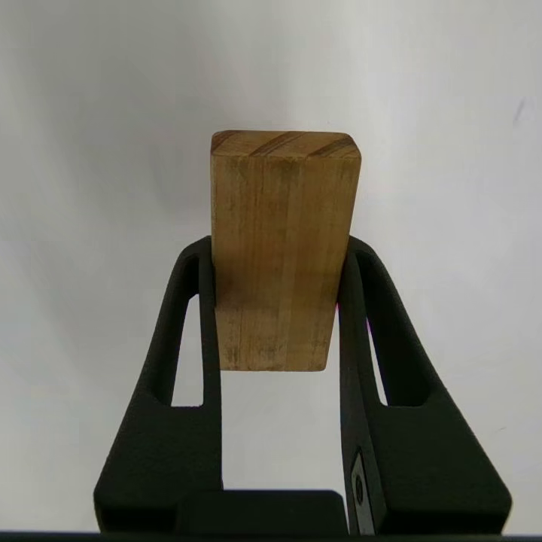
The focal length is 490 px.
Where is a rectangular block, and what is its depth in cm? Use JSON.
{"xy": [281, 172], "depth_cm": 10.6}
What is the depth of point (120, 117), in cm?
18.7
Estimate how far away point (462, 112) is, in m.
0.199
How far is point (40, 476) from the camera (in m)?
0.272
